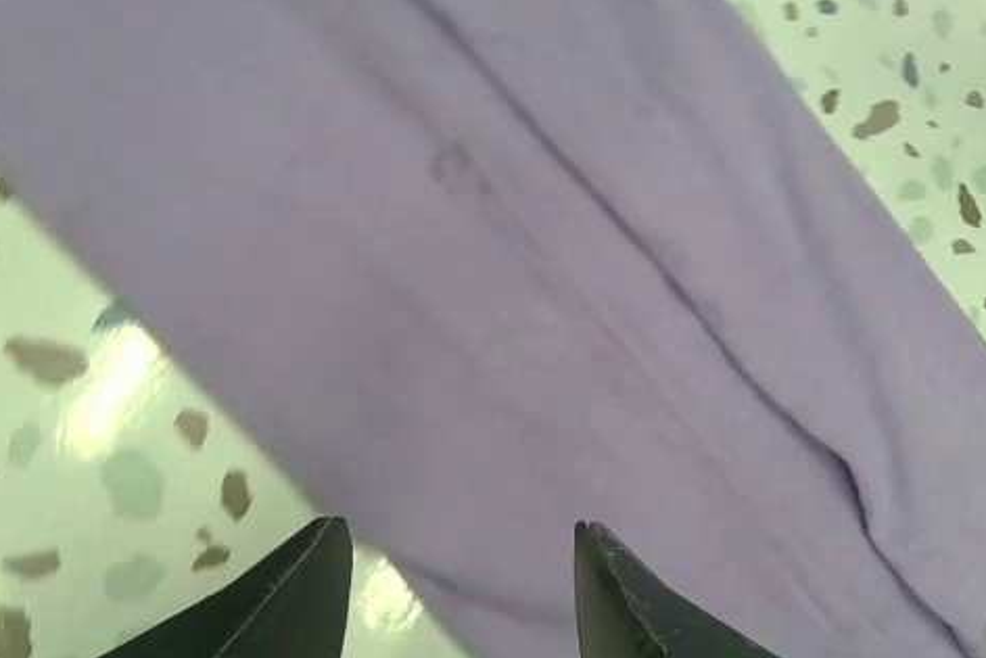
- distance from camera to the lilac cloth seen at (452, 180) (meters): 0.27
